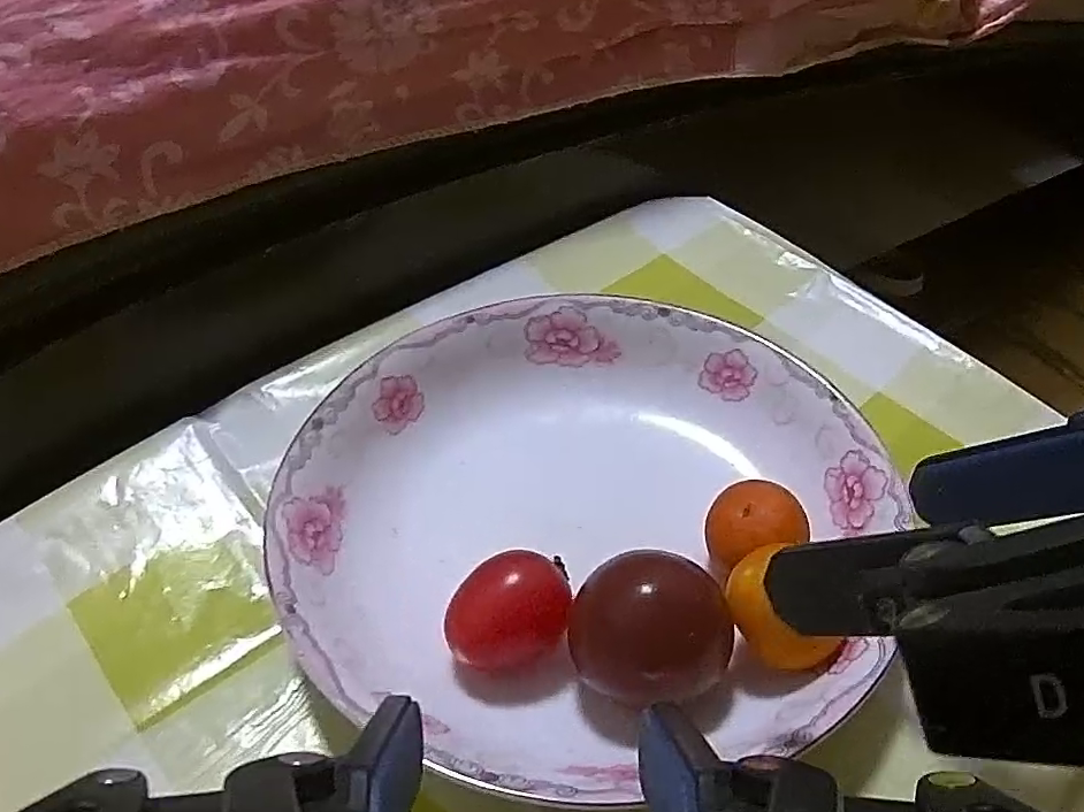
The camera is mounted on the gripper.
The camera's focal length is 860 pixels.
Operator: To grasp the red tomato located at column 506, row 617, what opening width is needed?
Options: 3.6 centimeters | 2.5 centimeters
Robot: 3.6 centimeters
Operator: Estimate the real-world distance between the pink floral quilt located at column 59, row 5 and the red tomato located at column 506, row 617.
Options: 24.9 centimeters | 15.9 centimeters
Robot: 24.9 centimeters
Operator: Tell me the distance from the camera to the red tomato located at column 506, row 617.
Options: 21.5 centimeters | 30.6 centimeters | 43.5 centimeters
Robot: 21.5 centimeters
